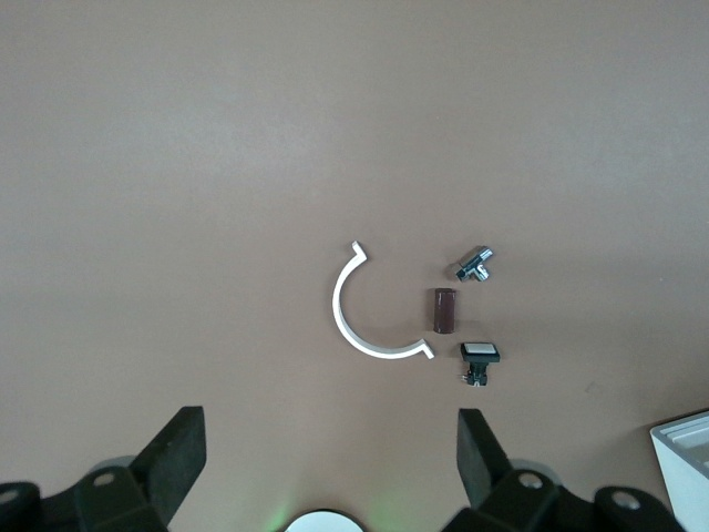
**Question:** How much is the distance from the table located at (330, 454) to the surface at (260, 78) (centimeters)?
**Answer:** The distance is about 57.1cm.

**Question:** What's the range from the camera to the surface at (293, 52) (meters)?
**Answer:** Estimated at 0.574m.

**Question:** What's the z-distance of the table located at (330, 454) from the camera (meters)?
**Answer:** Maybe 0.682m.

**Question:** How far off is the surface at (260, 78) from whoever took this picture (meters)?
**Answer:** Somewhere near 0.581m.

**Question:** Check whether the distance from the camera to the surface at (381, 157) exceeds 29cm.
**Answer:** Yes.

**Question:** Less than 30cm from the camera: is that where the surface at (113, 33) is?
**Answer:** No.

